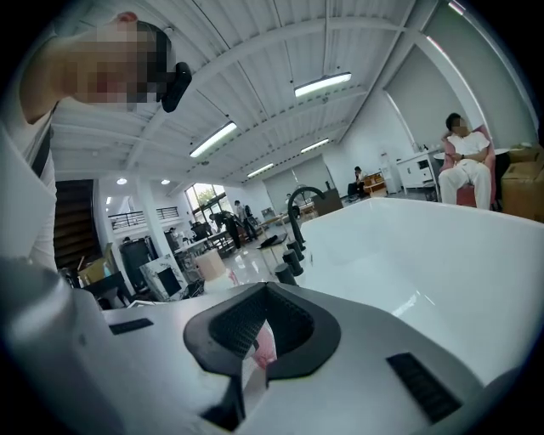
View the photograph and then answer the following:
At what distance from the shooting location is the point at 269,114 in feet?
8.23

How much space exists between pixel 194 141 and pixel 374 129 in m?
4.80

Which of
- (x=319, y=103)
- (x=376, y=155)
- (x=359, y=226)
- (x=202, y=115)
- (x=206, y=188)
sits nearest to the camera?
(x=359, y=226)

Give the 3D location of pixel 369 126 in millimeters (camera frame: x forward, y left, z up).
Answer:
(2805, -2943, 2738)

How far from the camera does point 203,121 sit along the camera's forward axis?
1.95 meters

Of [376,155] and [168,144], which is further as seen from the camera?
[376,155]

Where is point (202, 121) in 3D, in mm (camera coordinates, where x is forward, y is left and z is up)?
(1961, 1320, 1837)

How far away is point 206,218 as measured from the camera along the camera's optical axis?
4716 mm

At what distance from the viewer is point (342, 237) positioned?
1026 millimetres

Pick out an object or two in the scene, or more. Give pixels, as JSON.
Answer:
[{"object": "bottle", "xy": [259, 344]}]

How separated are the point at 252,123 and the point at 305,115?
1.52m

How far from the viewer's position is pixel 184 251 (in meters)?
2.64

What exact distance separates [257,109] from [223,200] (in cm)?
319.7

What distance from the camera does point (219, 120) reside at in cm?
212.2

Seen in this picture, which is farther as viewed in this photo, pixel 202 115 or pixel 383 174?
pixel 383 174

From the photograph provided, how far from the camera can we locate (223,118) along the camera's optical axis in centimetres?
211.4

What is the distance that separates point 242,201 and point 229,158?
5.462ft

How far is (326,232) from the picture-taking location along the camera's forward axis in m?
1.09
